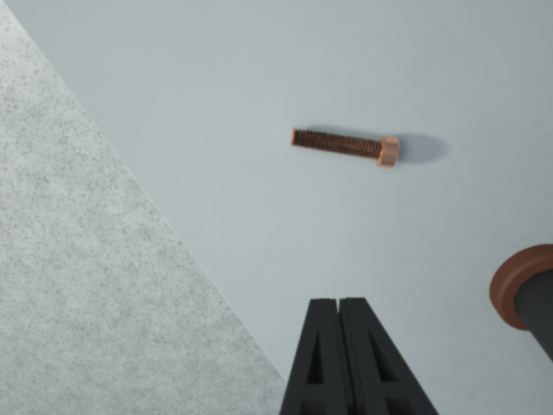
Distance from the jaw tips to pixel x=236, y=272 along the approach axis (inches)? 9.8 inches
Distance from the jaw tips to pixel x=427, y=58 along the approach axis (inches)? 9.8 inches
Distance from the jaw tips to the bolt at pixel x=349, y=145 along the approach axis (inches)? 9.1 inches
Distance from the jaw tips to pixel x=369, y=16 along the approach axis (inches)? 9.8 inches
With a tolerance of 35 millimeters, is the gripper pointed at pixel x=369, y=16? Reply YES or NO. NO
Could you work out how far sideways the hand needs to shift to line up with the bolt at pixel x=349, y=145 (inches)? Right by 1.4 inches
